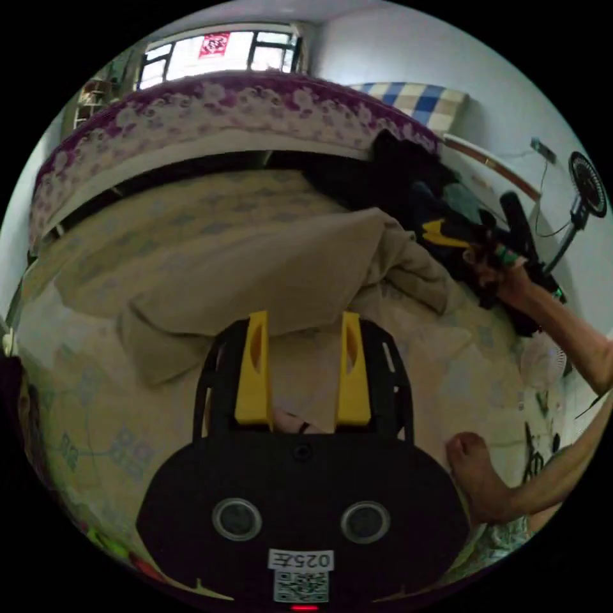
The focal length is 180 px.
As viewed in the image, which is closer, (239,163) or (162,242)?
(162,242)

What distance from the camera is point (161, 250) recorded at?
0.342 metres

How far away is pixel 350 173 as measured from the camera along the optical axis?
1.859 ft

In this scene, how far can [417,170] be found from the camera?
1.617 feet

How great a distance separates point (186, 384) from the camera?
7.36 inches

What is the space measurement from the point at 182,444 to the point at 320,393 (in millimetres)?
186

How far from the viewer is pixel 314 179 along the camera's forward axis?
25.55 inches

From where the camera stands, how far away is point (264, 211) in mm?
488

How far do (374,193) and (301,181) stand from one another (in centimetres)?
35.0

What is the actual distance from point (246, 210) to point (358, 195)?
38.0 centimetres

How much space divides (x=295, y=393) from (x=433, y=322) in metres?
0.283

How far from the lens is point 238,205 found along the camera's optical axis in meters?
0.485

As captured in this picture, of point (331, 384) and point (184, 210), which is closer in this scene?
point (331, 384)

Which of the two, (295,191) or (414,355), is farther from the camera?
(295,191)

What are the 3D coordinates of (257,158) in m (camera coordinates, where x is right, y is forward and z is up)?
(-0.208, 0.534, 0.606)

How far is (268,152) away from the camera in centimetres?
52.0

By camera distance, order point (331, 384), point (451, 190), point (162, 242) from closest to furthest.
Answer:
point (331, 384)
point (162, 242)
point (451, 190)

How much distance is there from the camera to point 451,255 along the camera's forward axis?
0.428 meters

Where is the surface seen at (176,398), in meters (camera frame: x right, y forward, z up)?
(-0.168, 0.174, -0.108)

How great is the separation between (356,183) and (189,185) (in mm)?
612

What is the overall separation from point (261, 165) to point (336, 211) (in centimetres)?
38.6

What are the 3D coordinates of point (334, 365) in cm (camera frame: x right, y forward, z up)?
(3.1, 22.2, -6.7)

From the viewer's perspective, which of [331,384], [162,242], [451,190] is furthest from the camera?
[451,190]
